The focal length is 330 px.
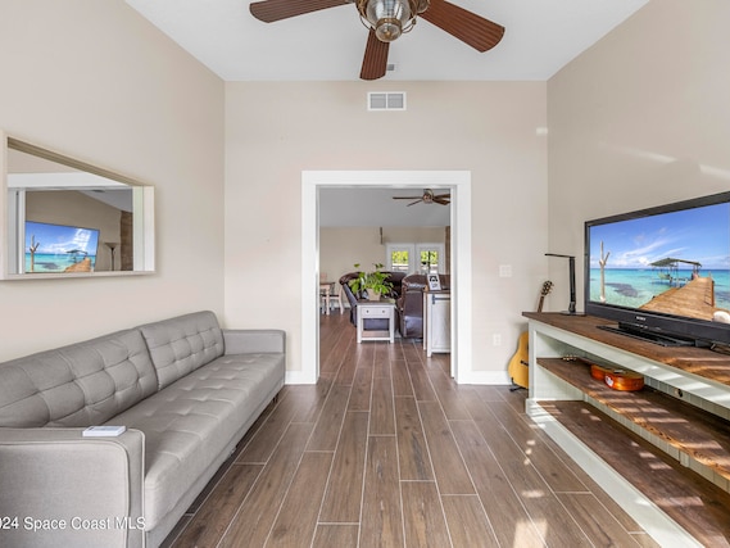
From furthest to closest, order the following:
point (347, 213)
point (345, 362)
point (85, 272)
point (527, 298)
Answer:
point (347, 213), point (345, 362), point (527, 298), point (85, 272)

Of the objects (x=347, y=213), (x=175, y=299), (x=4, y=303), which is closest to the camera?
(x=4, y=303)

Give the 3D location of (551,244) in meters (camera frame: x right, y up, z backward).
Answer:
(1.83, 0.29, -3.16)

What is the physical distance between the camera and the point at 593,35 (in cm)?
248

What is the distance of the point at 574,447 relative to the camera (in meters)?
1.97

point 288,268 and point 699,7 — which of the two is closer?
point 699,7

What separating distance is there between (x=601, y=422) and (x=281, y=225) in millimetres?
3086

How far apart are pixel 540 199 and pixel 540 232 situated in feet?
1.09

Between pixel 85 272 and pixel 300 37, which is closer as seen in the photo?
pixel 85 272

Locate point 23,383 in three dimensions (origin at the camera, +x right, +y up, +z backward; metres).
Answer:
(-1.35, -0.43, -1.40)

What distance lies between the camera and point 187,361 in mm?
2409

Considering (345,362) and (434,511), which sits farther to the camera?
(345,362)

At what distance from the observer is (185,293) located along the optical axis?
285 cm

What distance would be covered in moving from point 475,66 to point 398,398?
3.08 meters

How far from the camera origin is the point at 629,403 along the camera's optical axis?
1.75 m

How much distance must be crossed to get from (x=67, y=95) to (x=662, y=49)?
3473 mm

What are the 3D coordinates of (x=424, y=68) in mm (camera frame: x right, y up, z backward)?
(551, 1885, -3033)

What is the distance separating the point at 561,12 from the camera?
7.46 feet

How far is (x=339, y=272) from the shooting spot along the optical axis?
1014 cm

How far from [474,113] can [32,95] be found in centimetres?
317

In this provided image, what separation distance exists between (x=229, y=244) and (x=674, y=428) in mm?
3565

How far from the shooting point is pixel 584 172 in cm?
269

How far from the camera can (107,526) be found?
3.69ft
